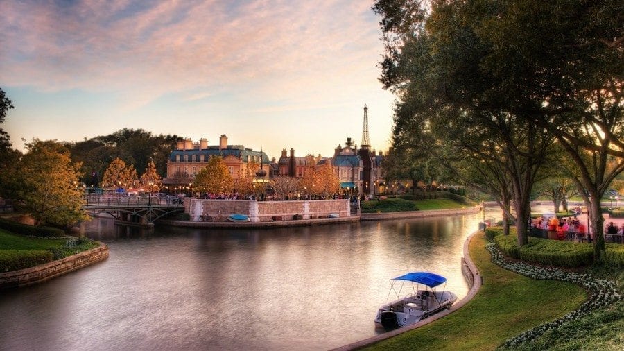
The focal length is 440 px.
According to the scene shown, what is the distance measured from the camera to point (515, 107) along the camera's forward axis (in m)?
20.1

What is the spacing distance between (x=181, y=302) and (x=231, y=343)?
25.0ft

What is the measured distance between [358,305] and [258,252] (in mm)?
19976

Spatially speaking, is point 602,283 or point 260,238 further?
point 260,238

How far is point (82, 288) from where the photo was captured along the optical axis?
29.2 metres

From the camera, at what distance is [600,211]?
2336cm

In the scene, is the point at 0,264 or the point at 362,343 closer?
the point at 362,343

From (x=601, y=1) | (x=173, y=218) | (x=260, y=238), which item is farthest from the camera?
(x=173, y=218)

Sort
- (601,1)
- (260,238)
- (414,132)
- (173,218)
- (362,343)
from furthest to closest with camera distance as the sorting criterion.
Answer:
(173,218), (260,238), (414,132), (362,343), (601,1)

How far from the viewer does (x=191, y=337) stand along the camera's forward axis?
811 inches

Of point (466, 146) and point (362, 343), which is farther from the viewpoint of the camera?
point (466, 146)

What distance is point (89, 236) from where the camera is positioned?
53469 millimetres

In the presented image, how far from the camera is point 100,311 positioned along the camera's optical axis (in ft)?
81.3

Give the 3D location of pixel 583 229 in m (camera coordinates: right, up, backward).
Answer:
(19.27, -3.81, -31.50)

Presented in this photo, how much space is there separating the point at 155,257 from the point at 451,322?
3014 cm

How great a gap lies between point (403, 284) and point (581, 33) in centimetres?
1955

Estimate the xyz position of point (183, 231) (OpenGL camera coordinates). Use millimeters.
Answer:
(-17361, -7534, -59906)

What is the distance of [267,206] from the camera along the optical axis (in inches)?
2623

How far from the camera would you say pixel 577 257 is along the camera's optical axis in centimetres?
2248

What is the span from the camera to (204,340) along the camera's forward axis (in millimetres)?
20141

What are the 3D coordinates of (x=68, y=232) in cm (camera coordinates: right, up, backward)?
(-2986, -694, -5453)

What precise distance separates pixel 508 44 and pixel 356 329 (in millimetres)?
14223

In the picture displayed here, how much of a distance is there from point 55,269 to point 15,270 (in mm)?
3429
